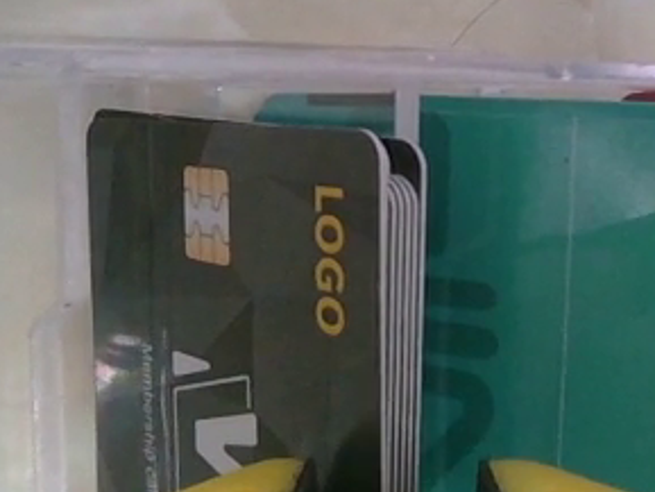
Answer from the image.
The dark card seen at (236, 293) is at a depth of 9.7 cm.
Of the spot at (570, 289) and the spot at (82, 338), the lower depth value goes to the spot at (570, 289).
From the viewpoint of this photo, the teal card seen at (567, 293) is 9.4 cm away.
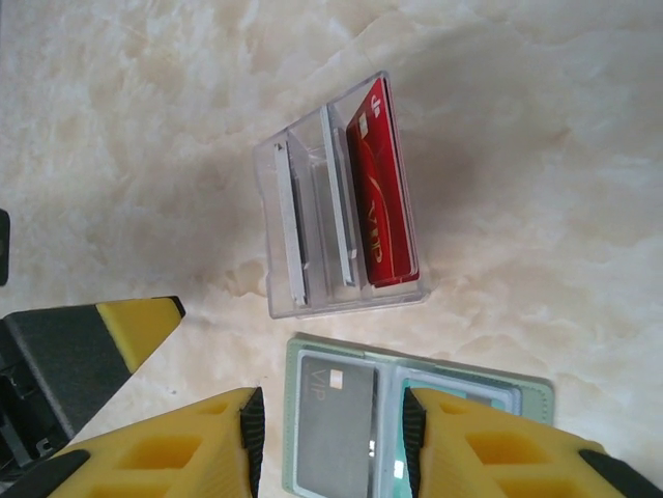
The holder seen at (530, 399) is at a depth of 19.9 cm.
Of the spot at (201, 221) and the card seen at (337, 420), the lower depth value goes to the card seen at (337, 420).
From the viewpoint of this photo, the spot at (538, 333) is 20.0 cm away.
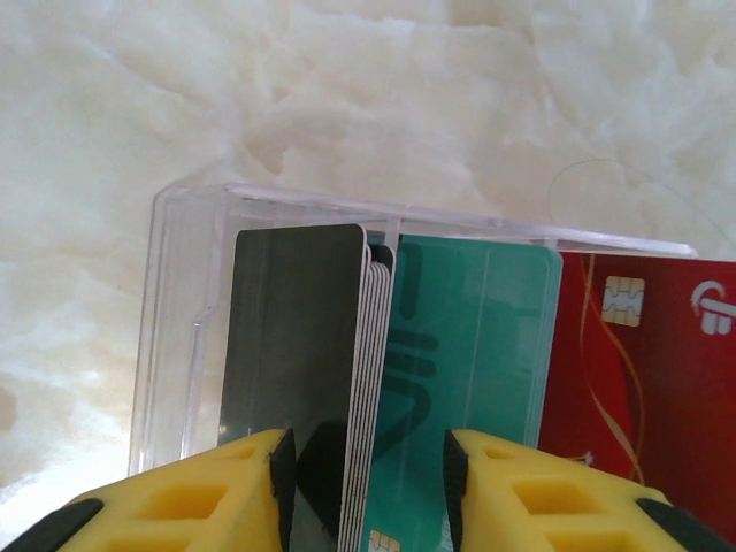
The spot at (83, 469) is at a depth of 12.3 cm.
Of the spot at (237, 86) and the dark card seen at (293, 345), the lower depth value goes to the dark card seen at (293, 345).
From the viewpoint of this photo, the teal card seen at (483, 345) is 8.9 cm away.
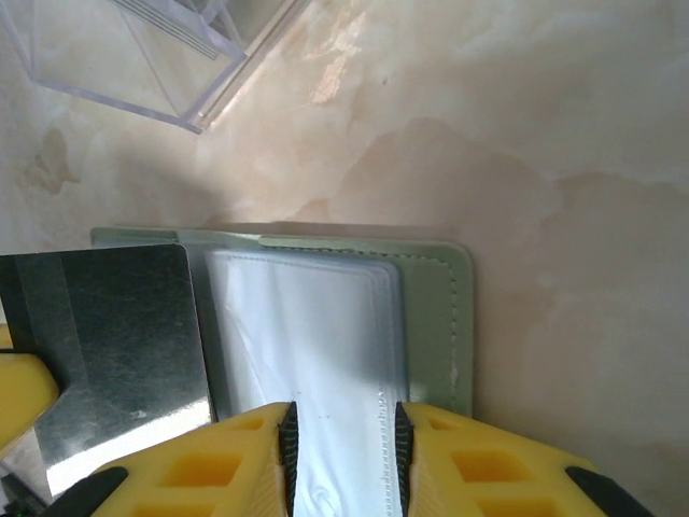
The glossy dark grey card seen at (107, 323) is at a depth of 12.2 cm.
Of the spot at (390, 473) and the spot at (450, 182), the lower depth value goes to the spot at (450, 182).
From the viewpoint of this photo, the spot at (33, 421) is 11.9 cm away.
